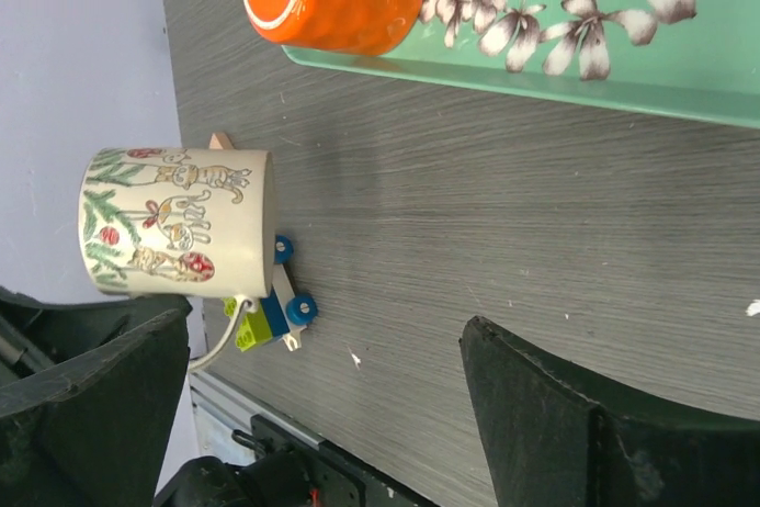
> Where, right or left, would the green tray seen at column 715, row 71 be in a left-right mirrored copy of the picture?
left
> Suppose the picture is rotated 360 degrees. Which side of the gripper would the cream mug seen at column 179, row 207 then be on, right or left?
left
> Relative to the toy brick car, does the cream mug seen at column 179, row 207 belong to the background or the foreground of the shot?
the foreground
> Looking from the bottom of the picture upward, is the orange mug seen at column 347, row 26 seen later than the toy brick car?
yes
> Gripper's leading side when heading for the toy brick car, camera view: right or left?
left
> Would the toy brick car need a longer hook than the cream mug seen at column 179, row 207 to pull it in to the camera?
yes
